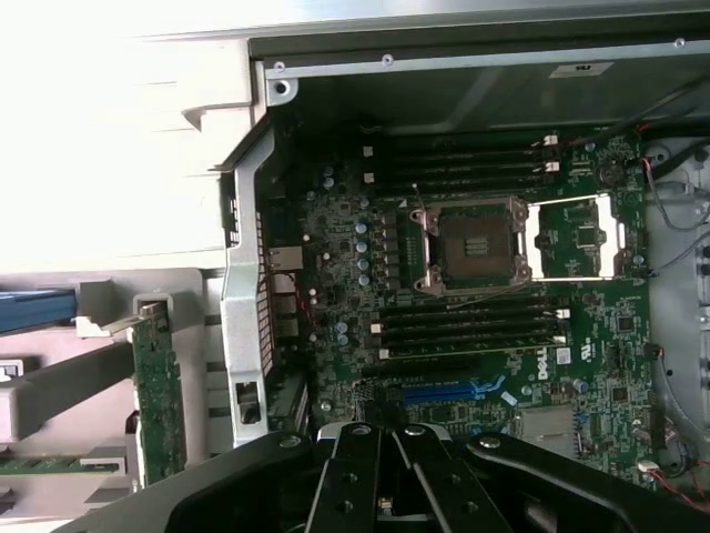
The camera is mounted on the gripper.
### I'd like the distance from the camera to pixel (209, 347).
[A] 617 mm
[B] 371 mm
[C] 1026 mm
[D] 223 mm
B

### How far does pixel (63, 351) sit from pixel (209, 347)?
[A] 122 mm
[B] 230 mm
A

### Looking at this photo, would you say pixel (569, 24) is nearer to the camera than pixel (394, 321)?
[A] Yes
[B] No
A

### Distance between pixel (649, 234) and pixel (569, 24) please
[A] 339 mm
[B] 229 mm
B

### Say whether pixel (170, 209) is located less than 170 mm from the camera that shot this.
[A] No
[B] Yes
A

### Camera-to-pixel (580, 224) range?
[A] 353 mm
[B] 172 mm
A

